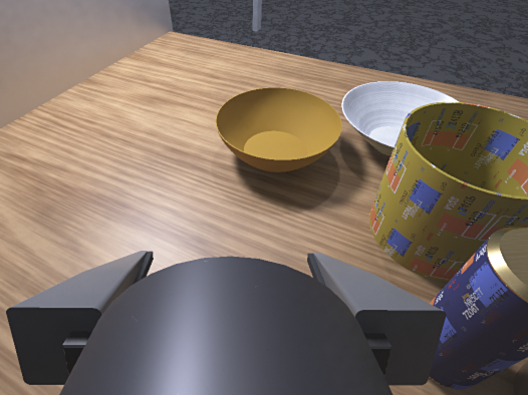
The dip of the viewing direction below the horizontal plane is 48°.
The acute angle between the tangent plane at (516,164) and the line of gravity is 2°.
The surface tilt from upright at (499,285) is 1°.
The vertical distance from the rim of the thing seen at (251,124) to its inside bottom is 0.05 m.
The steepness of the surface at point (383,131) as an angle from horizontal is 1°.
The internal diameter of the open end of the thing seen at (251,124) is 0.15 m.
